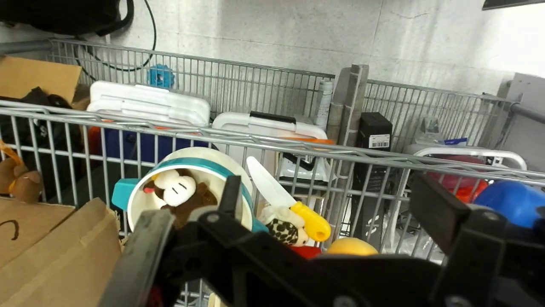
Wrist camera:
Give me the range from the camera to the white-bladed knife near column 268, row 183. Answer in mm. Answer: Approximately 357 millimeters
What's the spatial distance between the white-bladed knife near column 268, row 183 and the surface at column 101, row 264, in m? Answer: Approximately 0.226 meters
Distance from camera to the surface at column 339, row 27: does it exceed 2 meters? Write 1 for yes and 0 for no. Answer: 0
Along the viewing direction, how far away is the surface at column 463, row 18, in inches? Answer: Approximately 37.3 inches
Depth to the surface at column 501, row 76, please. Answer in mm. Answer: Approximately 1002 millimeters
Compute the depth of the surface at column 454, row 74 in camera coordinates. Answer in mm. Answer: Approximately 1007 millimeters
